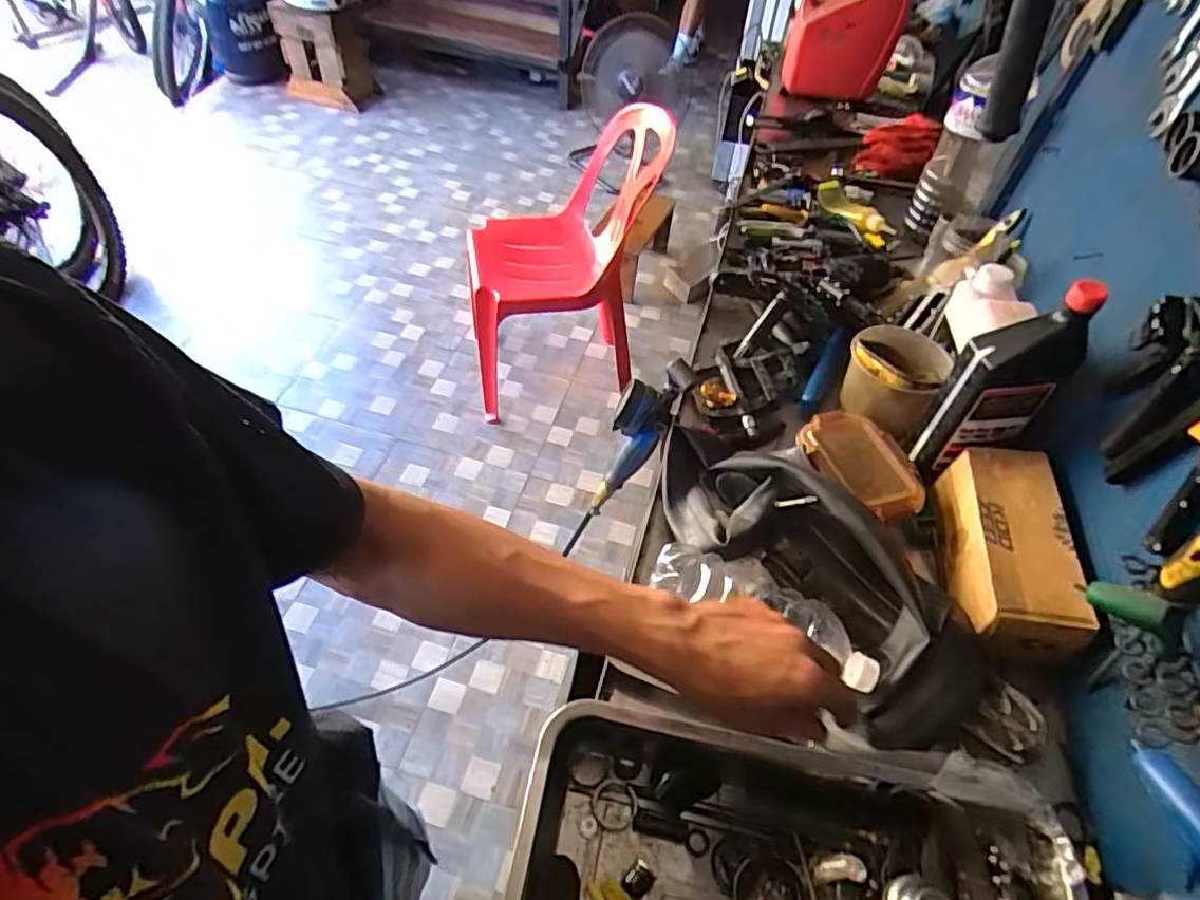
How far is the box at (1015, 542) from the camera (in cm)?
67.1
